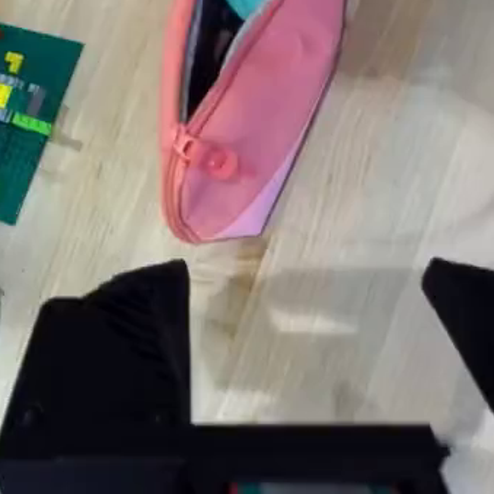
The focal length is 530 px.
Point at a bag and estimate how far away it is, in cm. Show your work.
Position in the image: (247, 70)
Edge pixels: (240, 237), (256, 11)
Size in pixels = √((256 − 240)² + (237 − 11)²) = 227 px
Physical size ≈ 14.0 cm
Depth = focal length × physical size / size in pixels = 530 × 14.0 / 227 = 32.7 cm
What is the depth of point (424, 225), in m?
0.342
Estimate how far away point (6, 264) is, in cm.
43.1
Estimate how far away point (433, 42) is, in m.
0.357
